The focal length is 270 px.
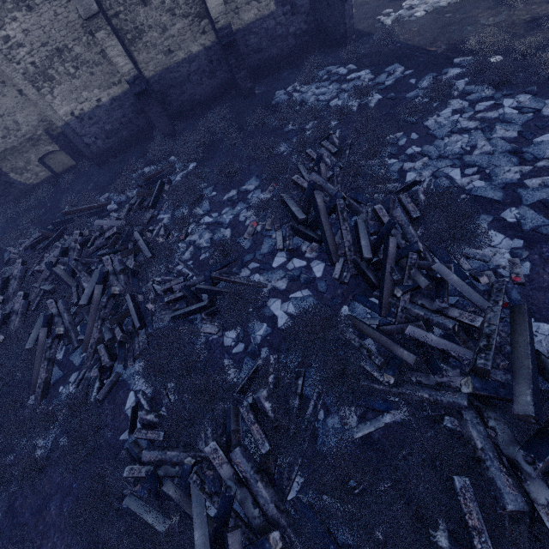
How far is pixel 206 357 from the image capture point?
609 cm

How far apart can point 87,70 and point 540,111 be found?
16.0m

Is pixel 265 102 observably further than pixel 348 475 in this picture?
Yes

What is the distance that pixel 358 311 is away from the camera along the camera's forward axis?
5477 mm

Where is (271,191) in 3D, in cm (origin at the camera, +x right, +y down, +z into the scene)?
(-9, -256, 848)

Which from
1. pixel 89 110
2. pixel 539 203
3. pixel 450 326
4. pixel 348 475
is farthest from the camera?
pixel 89 110

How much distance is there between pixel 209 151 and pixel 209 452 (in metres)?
10.8

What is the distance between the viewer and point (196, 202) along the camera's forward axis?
943cm

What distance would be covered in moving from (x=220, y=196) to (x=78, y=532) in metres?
8.68

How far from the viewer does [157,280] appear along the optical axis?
7.92 m

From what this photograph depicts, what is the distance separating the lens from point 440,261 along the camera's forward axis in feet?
17.9

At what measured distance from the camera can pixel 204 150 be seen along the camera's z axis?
38.3ft

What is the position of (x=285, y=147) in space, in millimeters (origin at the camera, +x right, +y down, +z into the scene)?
(362, -4296, 9258)

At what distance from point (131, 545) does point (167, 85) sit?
15.9m

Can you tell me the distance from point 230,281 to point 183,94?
11.5 meters

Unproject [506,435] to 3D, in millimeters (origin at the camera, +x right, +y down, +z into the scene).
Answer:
(3036, 2105, 3592)

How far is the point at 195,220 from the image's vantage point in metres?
8.91

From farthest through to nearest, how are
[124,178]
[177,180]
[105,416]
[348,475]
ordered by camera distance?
1. [124,178]
2. [177,180]
3. [105,416]
4. [348,475]

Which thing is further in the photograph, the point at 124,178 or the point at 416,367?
the point at 124,178

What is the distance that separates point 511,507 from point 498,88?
9.77m

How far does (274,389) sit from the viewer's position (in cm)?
507

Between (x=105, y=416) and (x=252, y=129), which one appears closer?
(x=105, y=416)

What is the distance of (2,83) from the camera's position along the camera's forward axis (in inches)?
462
